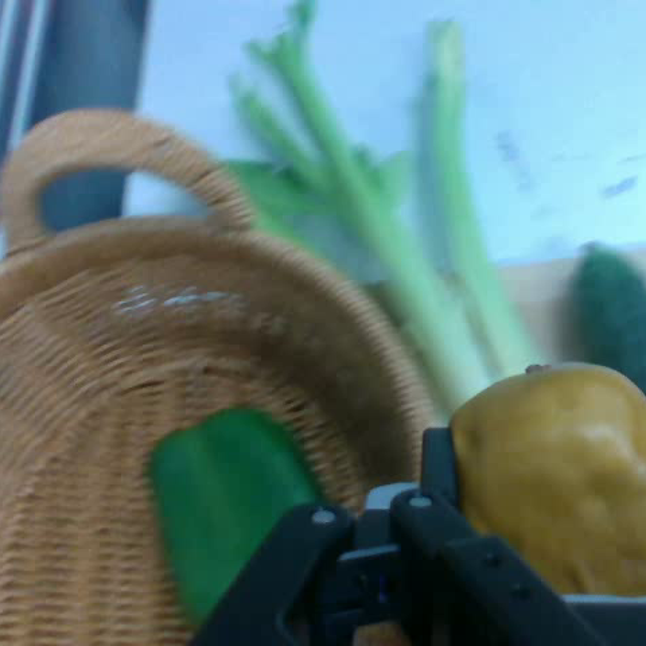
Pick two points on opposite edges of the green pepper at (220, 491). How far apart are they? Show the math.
Actual size ~ 6.0 cm
Opposite edges: (166, 547), (284, 426)
Apparent size = sqrt((284 - 166)**2 + (547 - 426)**2) = 169 px
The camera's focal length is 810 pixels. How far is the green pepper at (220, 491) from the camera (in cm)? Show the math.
Depth = focal length * actual size / apparent size = 810 * 6.0 / 169 = 28.8 cm
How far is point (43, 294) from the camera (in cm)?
35.3
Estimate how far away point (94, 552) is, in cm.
35.8
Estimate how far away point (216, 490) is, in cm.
29.6
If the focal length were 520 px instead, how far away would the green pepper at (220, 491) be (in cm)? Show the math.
Depth = focal length * actual size / apparent size = 520 * 6.0 / 169 = 18.5 cm
